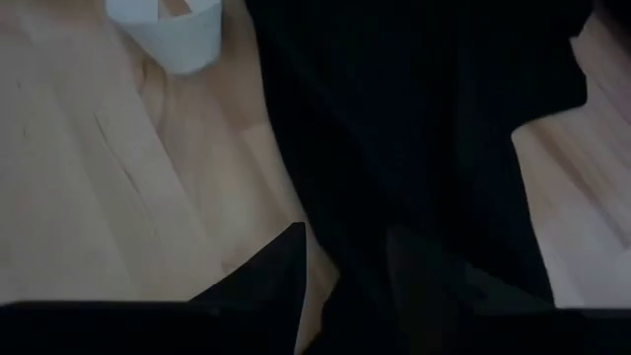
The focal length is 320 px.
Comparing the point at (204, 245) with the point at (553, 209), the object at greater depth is the point at (553, 209).
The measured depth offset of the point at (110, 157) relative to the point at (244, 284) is 5.4 in.
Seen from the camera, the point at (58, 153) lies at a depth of 7.6 in.
